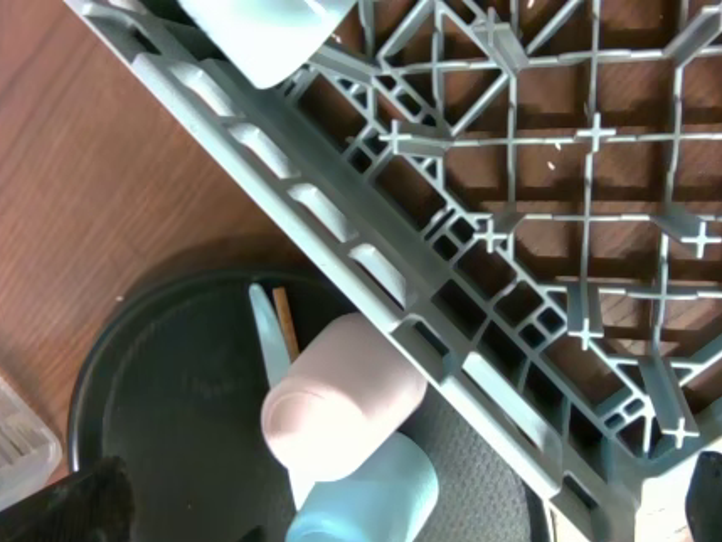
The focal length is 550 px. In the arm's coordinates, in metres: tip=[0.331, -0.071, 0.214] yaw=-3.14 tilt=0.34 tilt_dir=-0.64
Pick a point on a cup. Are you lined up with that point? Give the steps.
Cup: pixel (268, 32)
Spot straight below the gripper: (520, 281)
Error right in the image ≈ -0.090 m
Error up in the image ≈ 0.108 m
Image right, in the arm's axes = (cos(yaw), sin(yaw)) = (cos(-3.14), sin(-3.14)) = (-1.000, -0.002)
Image up, in the arm's axes = (-sin(yaw), cos(yaw)) = (0.002, -1.000)
Move = error right · image right + error up · image up = -0.090 · (-1.000, -0.002) + 0.108 · (0.002, -1.000) = (0.090, -0.108) m
Goal = tip + move = (0.331, -0.071) + (0.090, -0.108) = (0.421, -0.179) m
Length of the move = √(0.090² + (-0.108)²) = 0.141 m
Lined up (within 0.02 m)? 0.141 ≥ 0.02, so no
